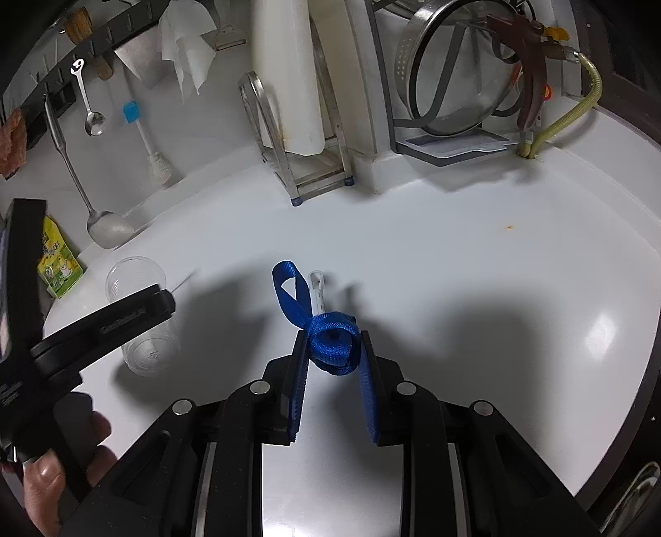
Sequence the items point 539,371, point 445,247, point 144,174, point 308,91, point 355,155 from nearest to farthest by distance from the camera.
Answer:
1. point 539,371
2. point 308,91
3. point 445,247
4. point 355,155
5. point 144,174

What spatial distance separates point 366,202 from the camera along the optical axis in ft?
0.874

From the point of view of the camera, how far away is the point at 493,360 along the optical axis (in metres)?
0.128

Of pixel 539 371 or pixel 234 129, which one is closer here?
pixel 539 371

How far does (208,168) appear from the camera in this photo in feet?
1.340

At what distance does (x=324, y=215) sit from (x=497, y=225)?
179mm

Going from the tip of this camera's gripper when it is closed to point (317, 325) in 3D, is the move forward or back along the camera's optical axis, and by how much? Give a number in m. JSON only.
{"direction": "back", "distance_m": 0.022}

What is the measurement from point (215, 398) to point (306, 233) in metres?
0.173

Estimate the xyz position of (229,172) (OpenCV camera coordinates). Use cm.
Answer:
(-19.7, -21.1, 43.0)

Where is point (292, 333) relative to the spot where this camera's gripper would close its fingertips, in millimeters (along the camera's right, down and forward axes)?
(-29, 0, 45)

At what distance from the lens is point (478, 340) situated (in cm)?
14.0

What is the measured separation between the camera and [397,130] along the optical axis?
0.230m

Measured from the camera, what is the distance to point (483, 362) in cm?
13.0

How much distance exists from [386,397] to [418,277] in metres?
0.126

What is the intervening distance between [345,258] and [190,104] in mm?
403

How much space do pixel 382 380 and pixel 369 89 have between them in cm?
25.4

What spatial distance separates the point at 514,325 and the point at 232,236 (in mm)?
290

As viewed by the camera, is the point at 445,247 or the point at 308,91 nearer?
the point at 308,91

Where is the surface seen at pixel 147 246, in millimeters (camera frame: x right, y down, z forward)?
(-301, -58, 333)

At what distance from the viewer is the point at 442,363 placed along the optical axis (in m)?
0.137

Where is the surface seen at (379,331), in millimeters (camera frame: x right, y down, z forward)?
(31, 32, 162)

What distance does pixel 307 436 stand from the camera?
12.4 cm

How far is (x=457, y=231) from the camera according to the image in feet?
0.686

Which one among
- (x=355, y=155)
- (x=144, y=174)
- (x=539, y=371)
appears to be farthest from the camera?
(x=144, y=174)

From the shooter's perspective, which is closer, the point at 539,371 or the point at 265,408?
the point at 265,408

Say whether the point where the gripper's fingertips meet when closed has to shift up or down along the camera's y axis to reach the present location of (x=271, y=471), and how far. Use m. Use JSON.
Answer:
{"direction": "down", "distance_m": 0.071}

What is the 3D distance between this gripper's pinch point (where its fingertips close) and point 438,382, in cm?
6.5
